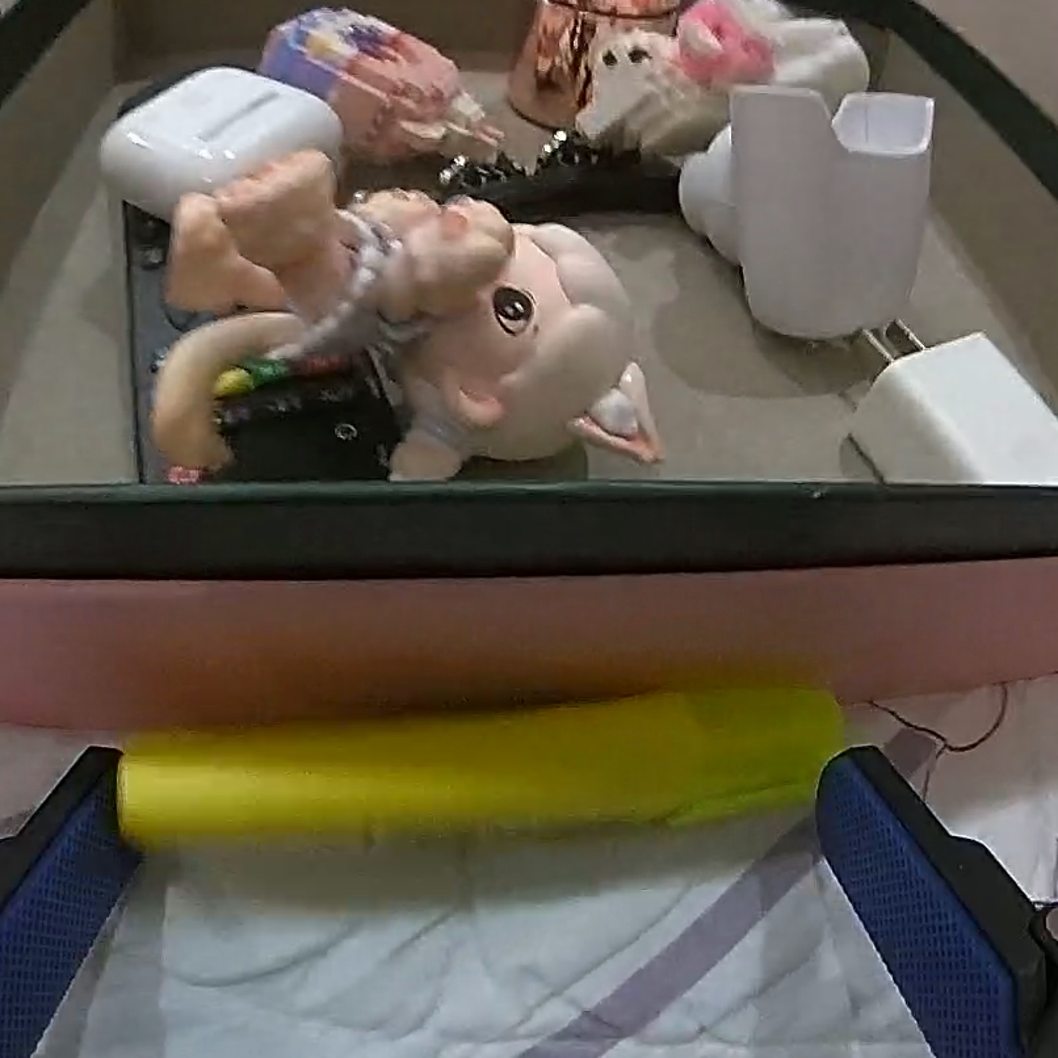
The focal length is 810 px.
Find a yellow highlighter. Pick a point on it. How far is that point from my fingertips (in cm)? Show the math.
Where the fingertips would meet: at (474, 731), depth: about 13.1 cm
Yellow highlighter: at (695, 756), depth: about 10.1 cm
Forward = object depth - fingertip depth = 10.1 - 13.1 = -3.0 cm
Right of the fingertips: about 2.9 cm
Down from the fingertips: about -0.4 cm
Total distance = sqrt(forward^2 + right^2 + down^2) = sqrt((-3.0)^2 + 2.9^2 + (-0.4)^2) = 4.2 cm
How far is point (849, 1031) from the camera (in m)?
0.096
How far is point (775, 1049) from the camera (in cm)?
9.5
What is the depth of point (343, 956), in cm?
9.9
